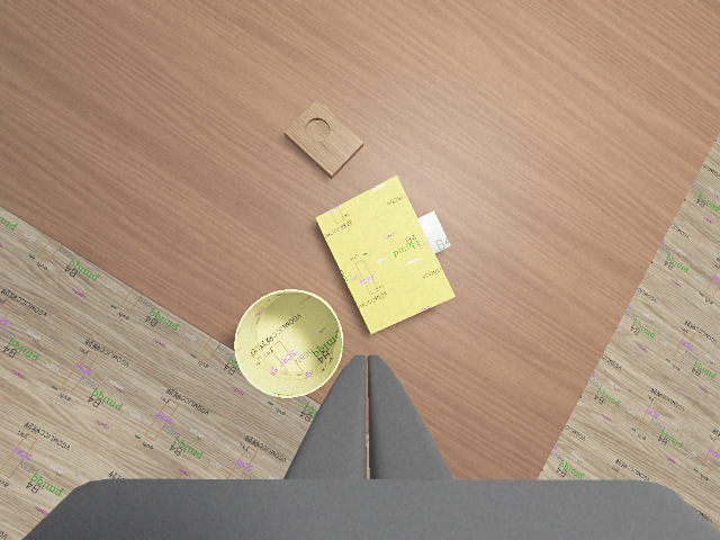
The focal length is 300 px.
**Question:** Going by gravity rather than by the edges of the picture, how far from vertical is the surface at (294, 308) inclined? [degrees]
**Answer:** 90

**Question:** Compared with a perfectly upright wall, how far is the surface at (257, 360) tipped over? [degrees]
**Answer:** 2

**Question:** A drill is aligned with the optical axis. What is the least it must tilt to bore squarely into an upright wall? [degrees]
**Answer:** 83

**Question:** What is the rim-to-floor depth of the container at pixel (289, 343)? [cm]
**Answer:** 6.9

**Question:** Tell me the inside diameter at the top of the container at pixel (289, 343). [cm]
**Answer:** 9.0

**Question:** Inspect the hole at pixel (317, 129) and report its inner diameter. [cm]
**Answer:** 2.7

